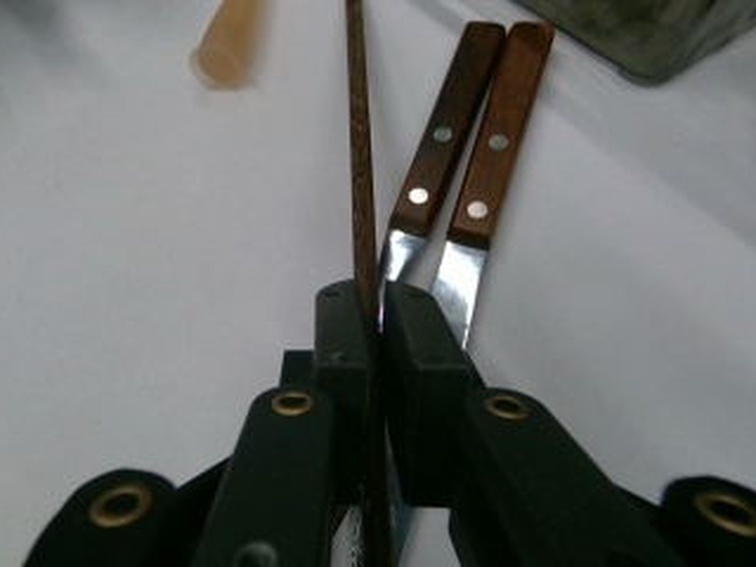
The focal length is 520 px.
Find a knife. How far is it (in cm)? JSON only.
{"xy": [530, 38], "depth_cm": 18.3}
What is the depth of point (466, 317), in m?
0.145
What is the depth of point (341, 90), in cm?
19.9
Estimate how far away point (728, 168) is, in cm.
16.1
